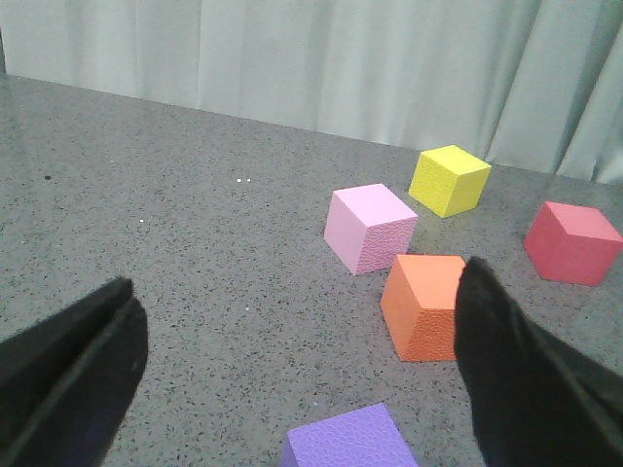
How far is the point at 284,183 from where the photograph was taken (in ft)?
1.89

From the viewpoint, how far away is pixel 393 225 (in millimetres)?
435

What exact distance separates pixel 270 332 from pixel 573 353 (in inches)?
12.71

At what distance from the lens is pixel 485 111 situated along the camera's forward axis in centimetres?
67.7

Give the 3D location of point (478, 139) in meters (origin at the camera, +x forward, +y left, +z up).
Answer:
(0.703, -0.244, 0.106)

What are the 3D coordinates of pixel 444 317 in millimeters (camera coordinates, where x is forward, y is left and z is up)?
(351, -97, -77)

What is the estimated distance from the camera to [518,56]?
633mm

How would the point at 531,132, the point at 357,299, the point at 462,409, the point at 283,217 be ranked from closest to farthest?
the point at 462,409 < the point at 357,299 < the point at 283,217 < the point at 531,132

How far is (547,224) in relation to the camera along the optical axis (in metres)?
0.50

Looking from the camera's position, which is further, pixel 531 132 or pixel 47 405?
pixel 531 132

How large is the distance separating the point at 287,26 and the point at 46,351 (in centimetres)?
63.0

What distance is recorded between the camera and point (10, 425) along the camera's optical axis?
6.1 centimetres

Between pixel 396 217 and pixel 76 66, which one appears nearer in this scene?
pixel 396 217

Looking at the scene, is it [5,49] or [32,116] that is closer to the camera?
[32,116]

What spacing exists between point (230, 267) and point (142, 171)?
189 mm

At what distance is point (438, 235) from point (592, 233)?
0.481ft

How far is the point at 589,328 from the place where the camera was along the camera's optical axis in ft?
1.45

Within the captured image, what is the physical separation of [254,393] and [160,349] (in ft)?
0.25

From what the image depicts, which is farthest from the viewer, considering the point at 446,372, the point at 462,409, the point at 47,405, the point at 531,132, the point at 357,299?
the point at 531,132

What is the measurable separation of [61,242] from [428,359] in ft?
1.09

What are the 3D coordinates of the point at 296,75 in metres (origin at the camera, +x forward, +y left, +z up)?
(0.673, 0.022, 0.192)

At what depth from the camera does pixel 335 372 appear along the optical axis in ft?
1.17

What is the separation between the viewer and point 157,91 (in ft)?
2.32
